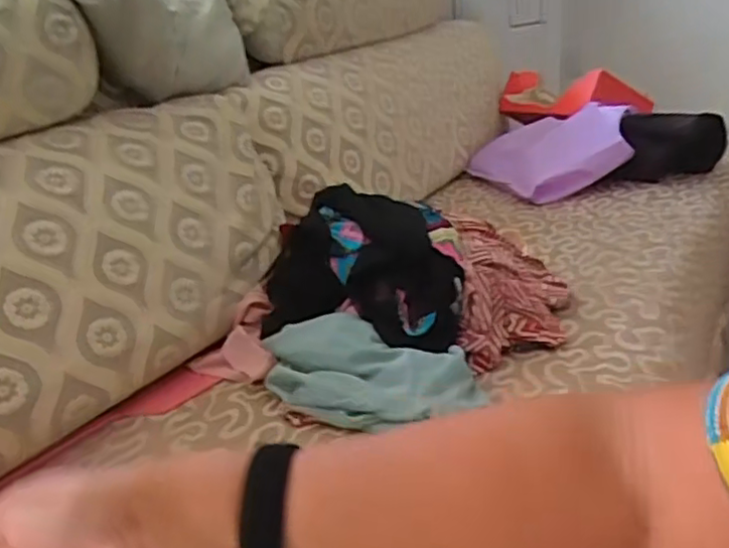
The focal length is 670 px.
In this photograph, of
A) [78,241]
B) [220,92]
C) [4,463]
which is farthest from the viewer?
[220,92]

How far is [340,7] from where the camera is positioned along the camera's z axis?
109.8 cm

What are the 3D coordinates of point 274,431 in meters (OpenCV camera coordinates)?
(-0.095, 0.167, 0.711)

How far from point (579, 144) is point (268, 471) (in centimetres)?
97.1

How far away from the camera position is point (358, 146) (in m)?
1.083

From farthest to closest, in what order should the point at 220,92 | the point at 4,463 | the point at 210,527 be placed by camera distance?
the point at 220,92 → the point at 4,463 → the point at 210,527

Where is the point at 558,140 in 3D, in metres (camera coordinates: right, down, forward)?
(0.341, -0.235, 1.182)

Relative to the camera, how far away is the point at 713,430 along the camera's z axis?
0.253 meters

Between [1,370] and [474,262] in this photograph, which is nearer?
[1,370]

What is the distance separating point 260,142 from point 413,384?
489 millimetres

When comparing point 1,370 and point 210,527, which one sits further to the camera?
point 1,370

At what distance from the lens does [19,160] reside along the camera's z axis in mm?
763

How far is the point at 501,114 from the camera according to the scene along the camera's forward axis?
1308mm

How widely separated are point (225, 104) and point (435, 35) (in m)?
0.416

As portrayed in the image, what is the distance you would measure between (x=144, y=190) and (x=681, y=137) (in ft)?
2.764

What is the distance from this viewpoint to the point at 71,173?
779mm

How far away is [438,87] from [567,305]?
19.29 inches

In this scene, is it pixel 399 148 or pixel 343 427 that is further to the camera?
pixel 399 148

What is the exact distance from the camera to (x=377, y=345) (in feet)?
2.380

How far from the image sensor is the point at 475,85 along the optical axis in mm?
1231

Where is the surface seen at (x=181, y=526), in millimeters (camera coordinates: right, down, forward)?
(-82, 113, 300)

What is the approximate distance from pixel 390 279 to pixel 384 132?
0.439 metres

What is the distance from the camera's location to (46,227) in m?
0.732
